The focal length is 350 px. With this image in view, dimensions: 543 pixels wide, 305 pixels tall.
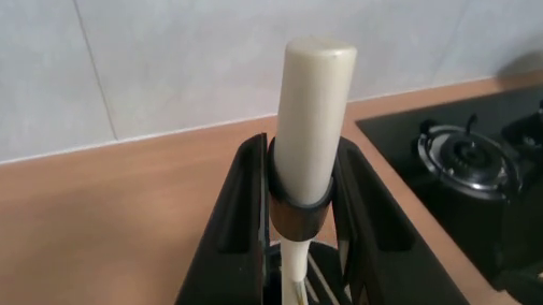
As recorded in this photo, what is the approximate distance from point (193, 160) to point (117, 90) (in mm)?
185

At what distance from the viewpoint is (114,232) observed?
0.54m

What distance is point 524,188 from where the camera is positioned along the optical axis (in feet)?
2.05

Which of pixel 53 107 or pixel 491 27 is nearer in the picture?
pixel 53 107

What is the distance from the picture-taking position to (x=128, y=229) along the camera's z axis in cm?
54.1

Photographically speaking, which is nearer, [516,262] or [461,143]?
[516,262]

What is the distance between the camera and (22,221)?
1.722ft

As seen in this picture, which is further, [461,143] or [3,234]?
[461,143]

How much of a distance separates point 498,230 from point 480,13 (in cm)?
51.7

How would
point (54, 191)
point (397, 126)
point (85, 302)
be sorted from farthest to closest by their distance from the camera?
point (397, 126), point (54, 191), point (85, 302)

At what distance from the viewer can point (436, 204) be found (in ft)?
1.90

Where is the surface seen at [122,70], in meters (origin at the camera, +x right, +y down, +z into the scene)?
(-0.261, -0.143, 0.609)

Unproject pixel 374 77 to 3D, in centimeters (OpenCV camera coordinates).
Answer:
(23.3, -16.8, 78.8)

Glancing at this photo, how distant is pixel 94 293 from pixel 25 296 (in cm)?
8.6

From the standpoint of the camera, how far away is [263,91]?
0.77 metres

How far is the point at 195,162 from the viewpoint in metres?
0.67

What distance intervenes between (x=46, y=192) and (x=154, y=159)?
0.18 metres

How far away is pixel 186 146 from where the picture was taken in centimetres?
69.6

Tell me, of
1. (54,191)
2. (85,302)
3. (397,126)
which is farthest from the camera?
(397,126)

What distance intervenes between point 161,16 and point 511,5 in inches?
30.05

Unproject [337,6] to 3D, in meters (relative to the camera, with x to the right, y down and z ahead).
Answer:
(0.129, -0.287, 0.692)

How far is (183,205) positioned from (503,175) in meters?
0.58

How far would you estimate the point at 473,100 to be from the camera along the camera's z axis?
814 mm
